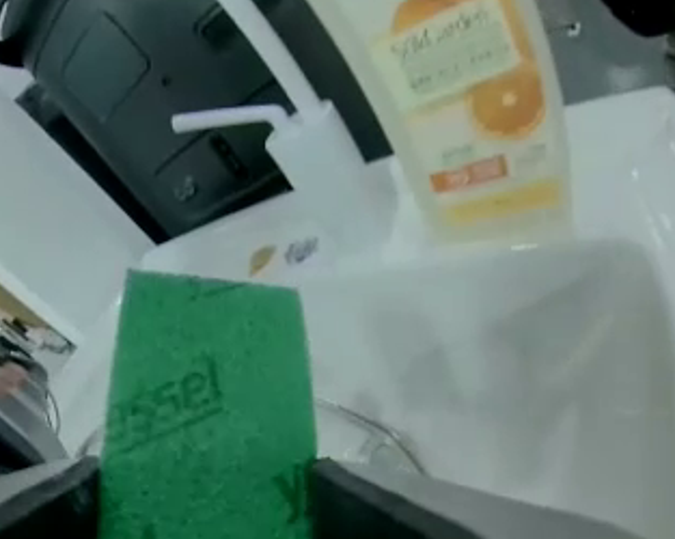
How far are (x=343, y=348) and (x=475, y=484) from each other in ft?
0.568

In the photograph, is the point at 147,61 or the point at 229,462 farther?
the point at 147,61

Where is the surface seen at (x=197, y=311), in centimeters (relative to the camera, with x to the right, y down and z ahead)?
(-4.7, 1.4, 10.3)

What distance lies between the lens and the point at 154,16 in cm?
35.4

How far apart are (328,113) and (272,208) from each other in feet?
0.579

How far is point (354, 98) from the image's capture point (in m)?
0.451

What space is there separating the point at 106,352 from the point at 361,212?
41.5 centimetres

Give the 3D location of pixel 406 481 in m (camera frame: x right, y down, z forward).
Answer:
(0.023, 0.059, 0.087)

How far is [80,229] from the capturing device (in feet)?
1.507

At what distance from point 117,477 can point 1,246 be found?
54.1 centimetres

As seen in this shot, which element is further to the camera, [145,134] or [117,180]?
[117,180]

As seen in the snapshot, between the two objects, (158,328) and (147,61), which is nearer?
(158,328)

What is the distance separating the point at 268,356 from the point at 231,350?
0.50 inches

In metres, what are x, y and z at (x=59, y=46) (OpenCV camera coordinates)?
(-0.413, -0.402, 0.355)

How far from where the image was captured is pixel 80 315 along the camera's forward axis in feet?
1.431

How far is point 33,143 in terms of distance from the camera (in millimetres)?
395

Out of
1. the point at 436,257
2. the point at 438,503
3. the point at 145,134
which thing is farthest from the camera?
the point at 145,134

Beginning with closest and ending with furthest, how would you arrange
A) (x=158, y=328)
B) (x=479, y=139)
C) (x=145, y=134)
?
(x=158, y=328), (x=479, y=139), (x=145, y=134)

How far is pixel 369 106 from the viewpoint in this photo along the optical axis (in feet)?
1.506

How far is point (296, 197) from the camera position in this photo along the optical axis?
0.362 m

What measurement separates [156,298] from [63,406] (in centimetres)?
43.2

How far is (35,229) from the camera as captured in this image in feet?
1.265

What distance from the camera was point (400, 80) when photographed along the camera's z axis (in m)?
0.163
